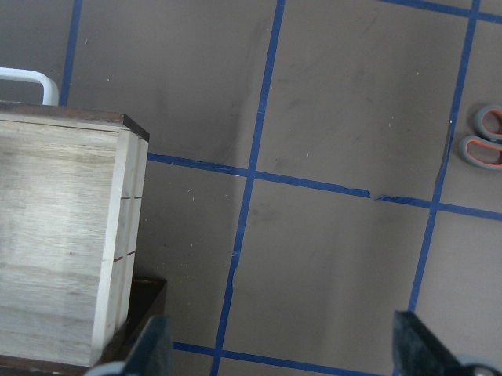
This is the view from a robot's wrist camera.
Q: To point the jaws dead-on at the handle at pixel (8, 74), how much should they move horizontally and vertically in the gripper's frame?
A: The gripper should go 22.4 cm to the left and 14.1 cm up.
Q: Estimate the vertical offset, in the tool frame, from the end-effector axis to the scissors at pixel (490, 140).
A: It's 8.8 cm up in the gripper's frame.
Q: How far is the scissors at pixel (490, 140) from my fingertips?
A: 42.6 cm away.
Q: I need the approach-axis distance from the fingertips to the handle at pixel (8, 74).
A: The handle at pixel (8, 74) is 16.4 cm ahead.
